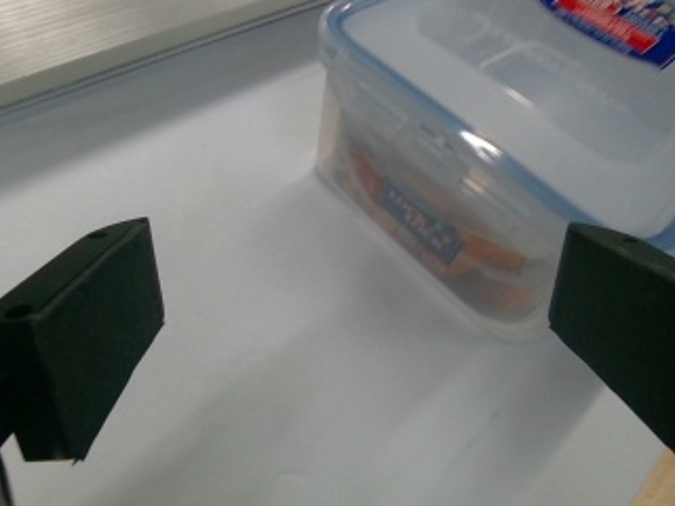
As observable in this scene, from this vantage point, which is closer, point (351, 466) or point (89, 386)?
point (89, 386)

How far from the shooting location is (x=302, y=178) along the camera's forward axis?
196mm

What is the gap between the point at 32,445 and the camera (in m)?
0.067

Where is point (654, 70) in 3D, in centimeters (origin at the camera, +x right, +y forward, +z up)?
(10.4, 15.2, 6.0)

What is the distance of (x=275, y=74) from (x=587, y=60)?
14.3cm

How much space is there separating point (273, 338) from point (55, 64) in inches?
5.98

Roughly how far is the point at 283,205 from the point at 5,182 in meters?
0.107

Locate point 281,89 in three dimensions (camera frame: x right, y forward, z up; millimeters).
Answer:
(-28, 227, 81)

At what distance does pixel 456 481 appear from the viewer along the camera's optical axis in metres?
0.138

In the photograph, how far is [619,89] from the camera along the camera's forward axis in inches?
5.72

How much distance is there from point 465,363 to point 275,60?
0.583 ft

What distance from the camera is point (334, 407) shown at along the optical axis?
145 mm

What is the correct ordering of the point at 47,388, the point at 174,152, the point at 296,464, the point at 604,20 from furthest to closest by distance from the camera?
1. the point at 174,152
2. the point at 604,20
3. the point at 296,464
4. the point at 47,388

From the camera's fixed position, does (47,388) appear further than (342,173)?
No

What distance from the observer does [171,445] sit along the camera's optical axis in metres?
0.131

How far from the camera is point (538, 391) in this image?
0.159 metres

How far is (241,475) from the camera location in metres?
0.129

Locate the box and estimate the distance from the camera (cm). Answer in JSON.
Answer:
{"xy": [532, 148], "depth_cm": 12.8}
